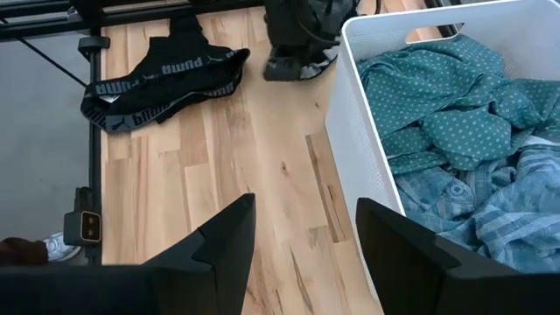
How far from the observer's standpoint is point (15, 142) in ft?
4.290

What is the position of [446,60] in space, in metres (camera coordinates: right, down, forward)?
(0.205, -0.122, 0.349)

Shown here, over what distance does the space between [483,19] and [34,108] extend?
1775mm

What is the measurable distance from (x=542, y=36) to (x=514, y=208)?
246 millimetres

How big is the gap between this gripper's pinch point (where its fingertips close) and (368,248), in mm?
26

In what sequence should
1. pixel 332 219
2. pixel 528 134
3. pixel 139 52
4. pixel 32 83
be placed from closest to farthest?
pixel 528 134 → pixel 332 219 → pixel 139 52 → pixel 32 83

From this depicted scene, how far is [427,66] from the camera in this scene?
1.146 feet

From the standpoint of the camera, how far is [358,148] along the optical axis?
1.109ft

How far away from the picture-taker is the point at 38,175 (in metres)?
1.257

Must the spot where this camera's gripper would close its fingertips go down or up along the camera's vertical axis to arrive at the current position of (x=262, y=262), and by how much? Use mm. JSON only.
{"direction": "down", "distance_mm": 143}

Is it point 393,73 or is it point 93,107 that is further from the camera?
point 93,107

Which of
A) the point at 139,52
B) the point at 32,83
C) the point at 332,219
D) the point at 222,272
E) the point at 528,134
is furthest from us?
the point at 32,83

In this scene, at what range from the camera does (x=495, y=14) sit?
14.94 inches

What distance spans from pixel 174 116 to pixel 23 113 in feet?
4.410

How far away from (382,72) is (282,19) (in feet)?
0.472

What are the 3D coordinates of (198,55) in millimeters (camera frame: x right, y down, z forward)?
(-160, -201, 547)

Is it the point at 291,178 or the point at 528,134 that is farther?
the point at 291,178

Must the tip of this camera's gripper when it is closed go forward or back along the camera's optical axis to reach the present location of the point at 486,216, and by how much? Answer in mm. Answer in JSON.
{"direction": "forward", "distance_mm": 186}

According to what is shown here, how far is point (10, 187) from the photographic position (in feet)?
4.051

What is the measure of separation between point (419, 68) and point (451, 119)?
0.077 meters

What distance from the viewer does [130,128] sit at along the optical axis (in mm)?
508

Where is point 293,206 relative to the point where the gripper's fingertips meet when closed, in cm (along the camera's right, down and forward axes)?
(1.0, 6.1, 36.8)

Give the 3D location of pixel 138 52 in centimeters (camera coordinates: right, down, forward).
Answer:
(-29.0, -22.0, 57.5)

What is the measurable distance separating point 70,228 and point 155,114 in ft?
0.738

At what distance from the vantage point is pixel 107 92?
1.668 feet

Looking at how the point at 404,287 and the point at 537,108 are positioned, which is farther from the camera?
the point at 537,108

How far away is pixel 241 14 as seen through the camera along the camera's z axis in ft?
2.026
